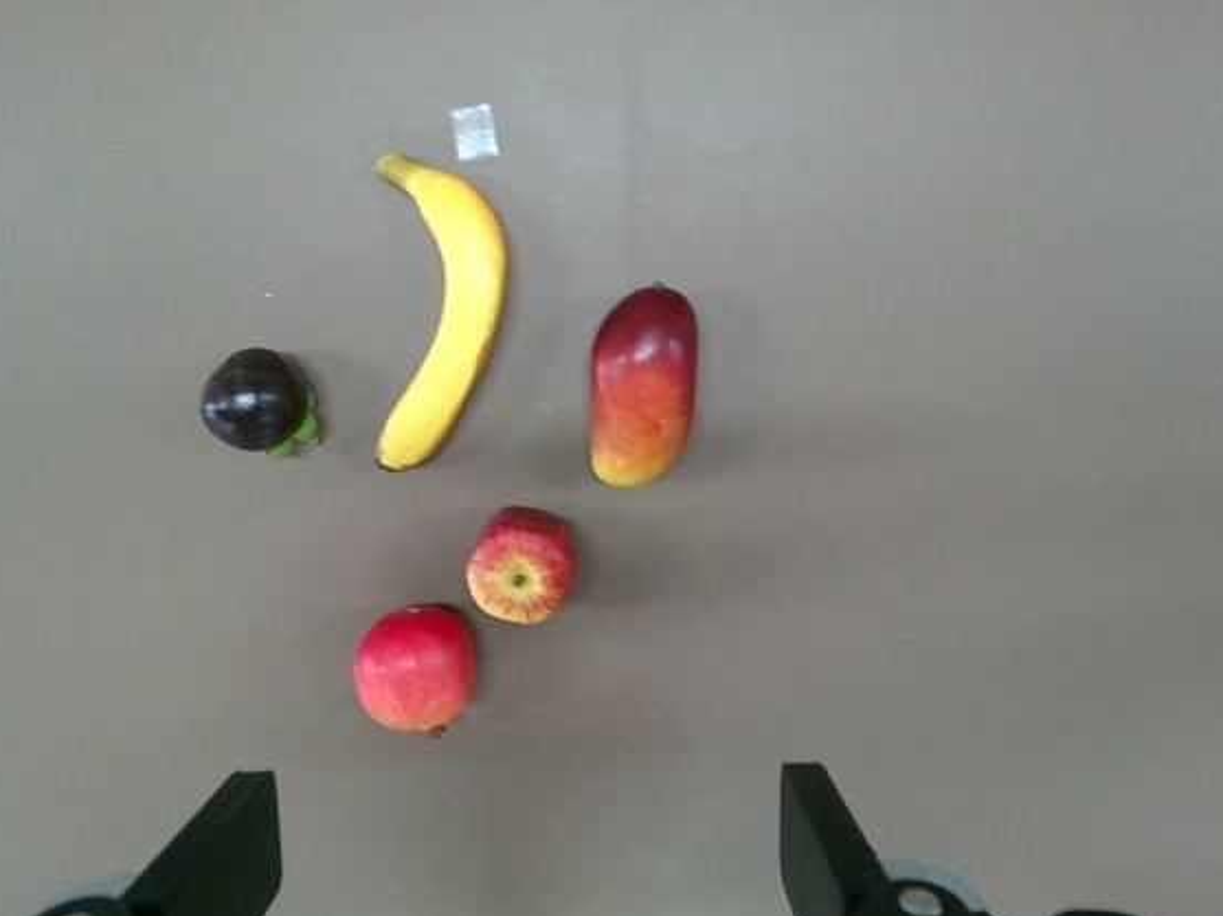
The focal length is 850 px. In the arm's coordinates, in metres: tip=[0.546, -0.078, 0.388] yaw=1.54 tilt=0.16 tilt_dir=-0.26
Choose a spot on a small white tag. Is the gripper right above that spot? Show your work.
Small white tag: pixel (470, 132)
Going straight down, the gripper lands at: (593, 420)
Error right in the picture ≈ -0.073 m
Error up in the picture ≈ 0.169 m
Picture right, in the arm's axes = (cos(yaw), sin(yaw)) = (cos(1.54), sin(1.54)) = (0.031, 1.000)
Picture up, in the arm's axes = (-sin(yaw), cos(yaw)) = (-1.000, 0.031)
Move = error right · picture right + error up · picture up = -0.073 · (0.031, 1.000) + 0.169 · (-1.000, 0.031) = (-0.171, -0.068) m
New position = tip + move = (0.546, -0.078) + (-0.171, -0.068) = (0.375, -0.146) m
Length of the move = √((-0.171)² + (-0.068)²) = 0.184 m
Lined up (within 0.02 m)? 0.184 ≥ 0.02, so no
